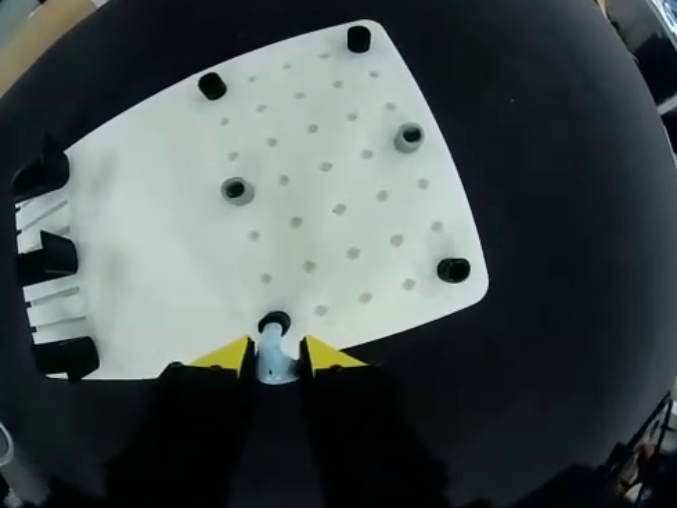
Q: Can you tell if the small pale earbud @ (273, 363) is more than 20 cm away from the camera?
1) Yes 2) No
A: 2)
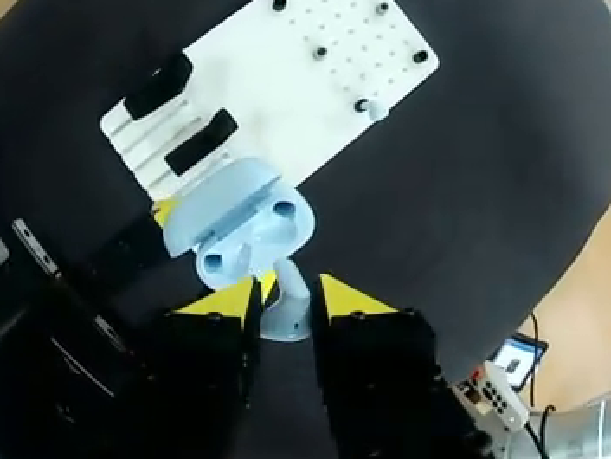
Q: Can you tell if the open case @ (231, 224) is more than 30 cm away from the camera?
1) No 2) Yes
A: 1)
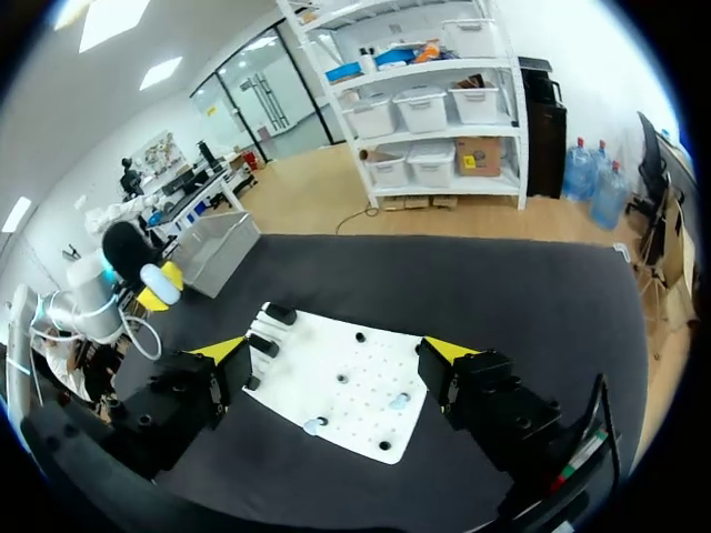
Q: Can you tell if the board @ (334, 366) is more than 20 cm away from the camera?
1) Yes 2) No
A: 1)
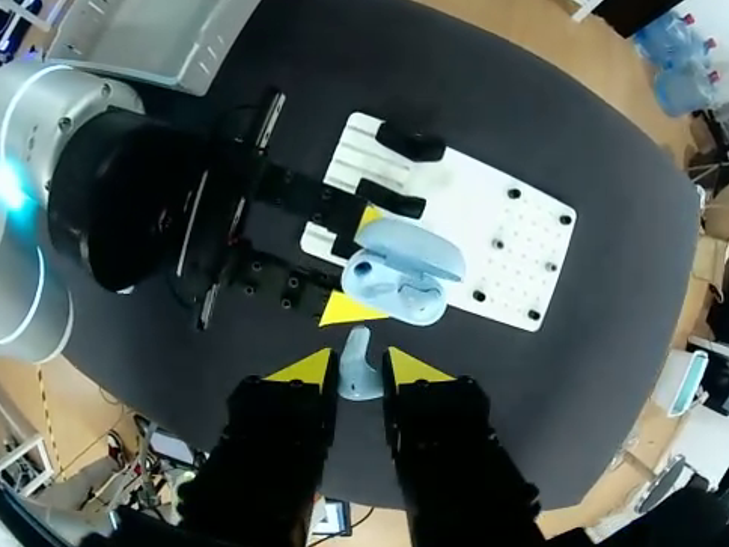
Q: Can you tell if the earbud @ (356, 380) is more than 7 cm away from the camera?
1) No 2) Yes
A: 2)
